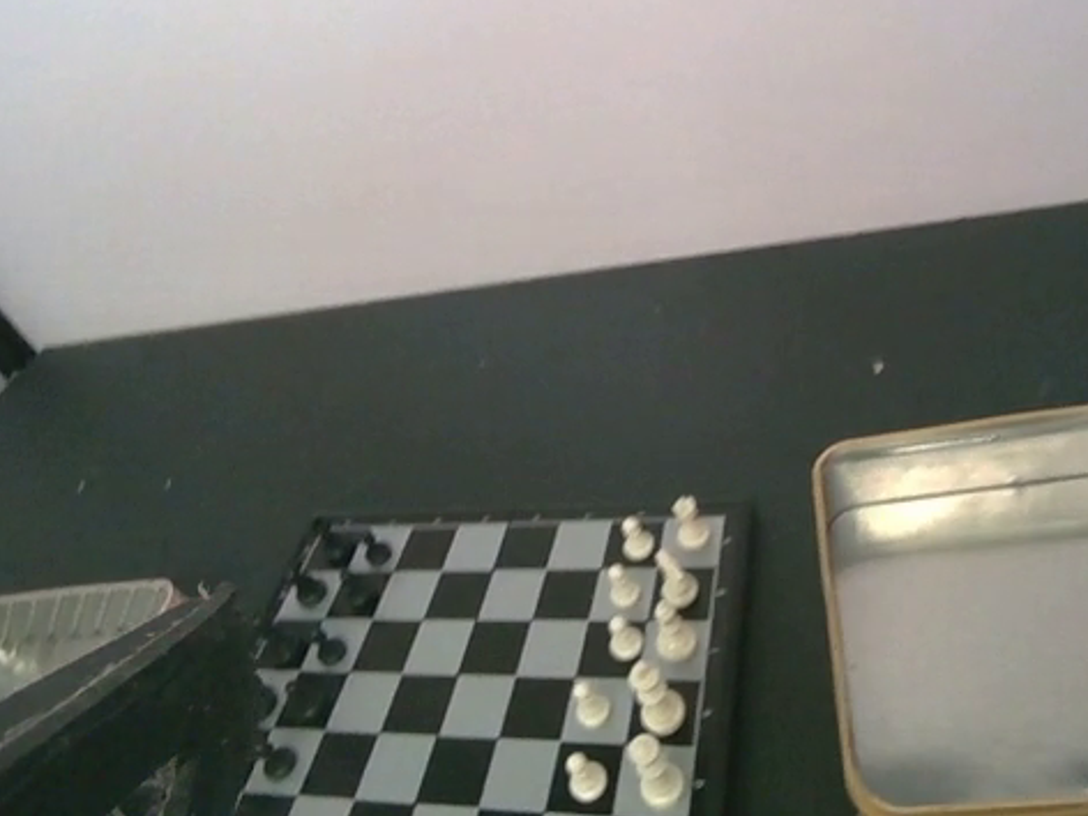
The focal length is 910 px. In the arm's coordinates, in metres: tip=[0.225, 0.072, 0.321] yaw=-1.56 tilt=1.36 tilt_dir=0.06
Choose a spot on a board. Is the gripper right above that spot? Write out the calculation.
Board: at (432, 741)
Where the gripper would land: below the image
Gap right in the image ≈ -0.187 m
Gap up in the image ≈ 0.158 m
Image right, in the arm's axes = (cos(yaw), sin(yaw)) = (cos(-1.56), sin(-1.56)) = (0.011, -1.000)
Image up, in the arm's axes = (-sin(yaw), cos(yaw)) = (1.000, 0.011)
Move = gap right × image right + gap up × image up = -0.187 × (0.011, -1.000) + 0.158 × (1.000, 0.011) = (0.156, 0.189) m
Target = tip + move = (0.225, 0.072) + (0.156, 0.189) = (0.381, 0.261) m
Length of the move = √(0.156² + 0.189²) = 0.245 m
Lined up (within 0.02 m)? 0.245 ≥ 0.02, so no
